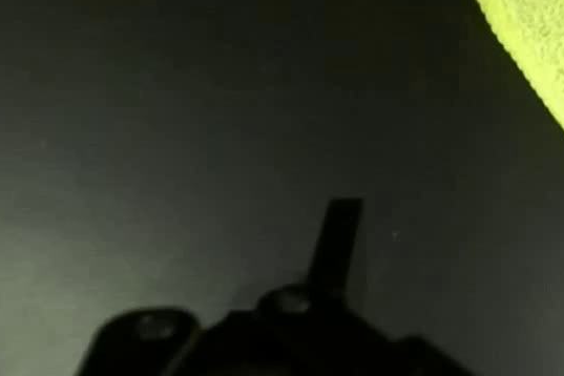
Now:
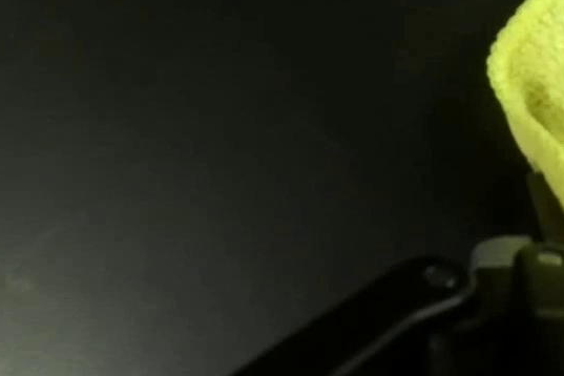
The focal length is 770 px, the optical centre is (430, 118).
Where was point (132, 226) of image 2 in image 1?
[211, 69]
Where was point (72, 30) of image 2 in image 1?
out of view
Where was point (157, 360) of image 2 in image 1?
[253, 172]
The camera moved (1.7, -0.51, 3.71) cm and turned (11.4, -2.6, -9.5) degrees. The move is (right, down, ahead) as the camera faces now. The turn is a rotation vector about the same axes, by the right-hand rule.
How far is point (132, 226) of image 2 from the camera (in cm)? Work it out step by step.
Same point in image 1: (211, 69)
Lens distortion: small
Without the rotation = (211, 69) rotated by (-11.4, 2.6, 9.5) degrees = (246, 189)
Parallax in x = 246 - 132 = 114 px
Pixels from centre = 246 - 430 = -184 px
Depth = (focal length · move right - pixels from centre · move ahead) / parallax = (770 · 1.7 - (-184) · 3.71) / 114 = (1309 - (-682.64)) / 114 = 1991.64 / 114 = 17.5 cm
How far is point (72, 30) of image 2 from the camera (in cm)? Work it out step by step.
Same point in image 1: out of view, so can't triangulate
Depth ≈ 17.3 cm
